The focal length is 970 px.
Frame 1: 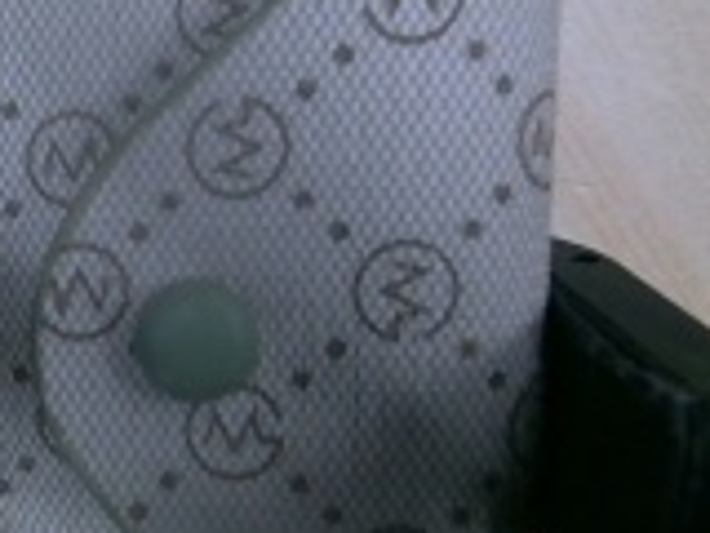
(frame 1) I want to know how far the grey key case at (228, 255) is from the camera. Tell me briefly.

Its depth is about 75 millimeters.

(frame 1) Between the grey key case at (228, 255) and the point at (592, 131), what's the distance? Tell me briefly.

They're about 98 millimeters apart.

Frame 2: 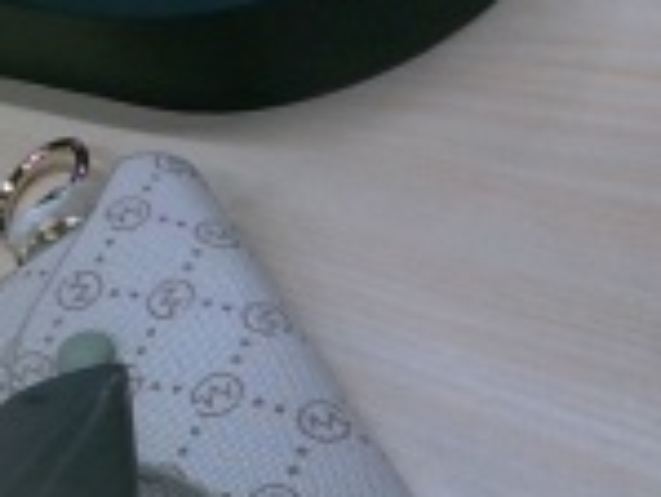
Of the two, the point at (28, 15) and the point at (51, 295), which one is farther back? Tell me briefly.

The point at (28, 15), it's more distant.

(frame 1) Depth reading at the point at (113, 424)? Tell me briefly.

Around 77 millimeters.

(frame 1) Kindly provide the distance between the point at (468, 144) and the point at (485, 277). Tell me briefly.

It comes to 11 millimeters.

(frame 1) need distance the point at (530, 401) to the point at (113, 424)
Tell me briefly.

Close to 34 millimeters.

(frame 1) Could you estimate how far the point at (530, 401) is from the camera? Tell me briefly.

About 86 millimeters from the camera.

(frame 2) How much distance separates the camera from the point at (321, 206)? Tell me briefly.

Its depth is about 209 millimeters.

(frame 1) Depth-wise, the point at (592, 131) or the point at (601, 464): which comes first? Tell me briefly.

The nearer one is the point at (601, 464).

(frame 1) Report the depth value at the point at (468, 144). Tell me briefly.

Close to 76 millimeters.

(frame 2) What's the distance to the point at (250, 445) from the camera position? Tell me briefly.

Around 146 millimeters.

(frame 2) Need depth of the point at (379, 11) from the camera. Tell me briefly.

Estimated at 216 millimeters.

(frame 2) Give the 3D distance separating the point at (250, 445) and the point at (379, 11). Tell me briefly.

~109 millimeters

